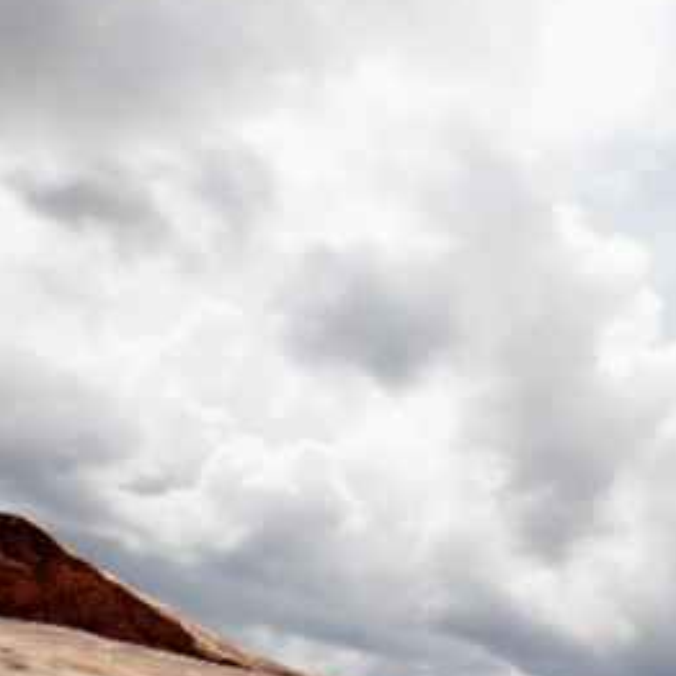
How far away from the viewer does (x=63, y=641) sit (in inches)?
1560

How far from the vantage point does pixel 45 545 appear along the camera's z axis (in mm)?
56971

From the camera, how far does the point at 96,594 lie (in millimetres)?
55740

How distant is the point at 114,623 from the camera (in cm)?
5585

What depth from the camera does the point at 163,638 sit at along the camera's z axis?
5728 cm

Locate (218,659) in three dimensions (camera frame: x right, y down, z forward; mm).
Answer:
(-8535, 23799, 59021)

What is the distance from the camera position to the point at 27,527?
57420 millimetres

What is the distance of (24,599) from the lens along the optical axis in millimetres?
54176

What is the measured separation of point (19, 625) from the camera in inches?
1616

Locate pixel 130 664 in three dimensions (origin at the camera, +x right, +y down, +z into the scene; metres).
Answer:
(-9.49, 15.46, 38.17)

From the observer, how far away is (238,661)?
60.3 metres
